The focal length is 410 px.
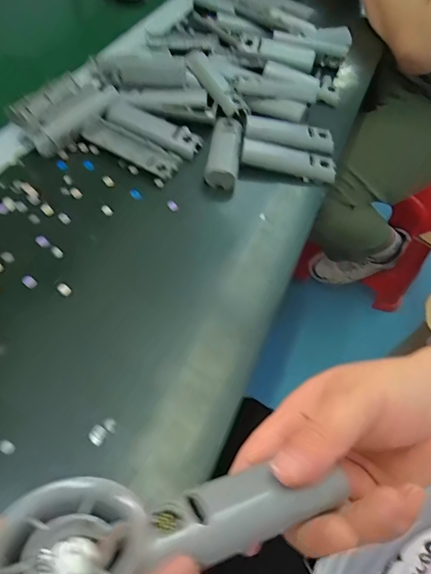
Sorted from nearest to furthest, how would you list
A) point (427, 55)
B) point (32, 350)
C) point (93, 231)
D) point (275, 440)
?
point (275, 440)
point (32, 350)
point (93, 231)
point (427, 55)

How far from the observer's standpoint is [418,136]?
855 mm

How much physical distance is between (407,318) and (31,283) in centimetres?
128.7

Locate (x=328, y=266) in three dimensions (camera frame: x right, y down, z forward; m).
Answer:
(0.334, -0.060, 1.219)

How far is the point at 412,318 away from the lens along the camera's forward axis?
135.8cm

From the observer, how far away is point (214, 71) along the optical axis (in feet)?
1.702

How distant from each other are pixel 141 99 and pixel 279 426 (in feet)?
1.334

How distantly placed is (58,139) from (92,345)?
0.233m

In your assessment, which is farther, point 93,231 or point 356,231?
point 356,231

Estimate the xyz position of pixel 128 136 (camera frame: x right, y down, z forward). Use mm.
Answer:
(-94, -162, 448)

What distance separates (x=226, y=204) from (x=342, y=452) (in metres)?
0.286

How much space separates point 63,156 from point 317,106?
327 mm

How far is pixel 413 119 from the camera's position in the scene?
0.844 metres

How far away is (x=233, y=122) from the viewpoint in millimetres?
481

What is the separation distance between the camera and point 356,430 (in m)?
0.202

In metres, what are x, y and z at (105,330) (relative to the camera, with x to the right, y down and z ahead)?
(-0.089, 0.035, 0.333)

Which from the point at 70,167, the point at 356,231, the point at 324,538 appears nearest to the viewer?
the point at 324,538

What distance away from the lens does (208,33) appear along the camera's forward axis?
1.995ft

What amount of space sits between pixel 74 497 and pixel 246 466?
0.089 m

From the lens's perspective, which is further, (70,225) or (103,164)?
(103,164)

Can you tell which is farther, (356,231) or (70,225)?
(356,231)

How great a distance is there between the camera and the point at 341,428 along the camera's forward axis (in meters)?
0.201

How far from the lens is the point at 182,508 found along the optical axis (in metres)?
0.182
